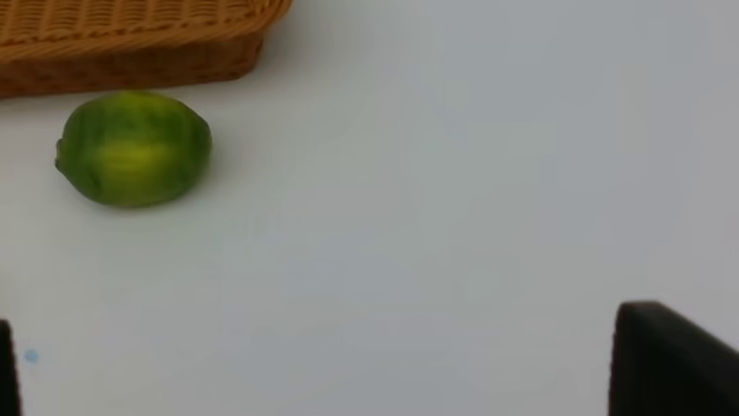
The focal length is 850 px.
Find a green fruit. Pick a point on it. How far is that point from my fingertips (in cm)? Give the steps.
Where the fingertips would meet: at (318, 355), depth ≈ 12.0 cm
Green fruit: at (133, 150), depth ≈ 45.3 cm
Ahead = object depth - fingertip depth = 45.3 - 12.0 = 33.3 cm
Right of the fingertips ≈ -8.5 cm
Down from the fingertips ≈ -2.3 cm
Straight-line distance = sqrt(ahead^2 + right^2 + down^2) = sqrt(33.3^2 + (-8.5)^2 + (-2.3)^2) = 34.4 cm
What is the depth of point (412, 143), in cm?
51.1
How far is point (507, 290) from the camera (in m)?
0.436
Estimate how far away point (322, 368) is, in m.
0.415
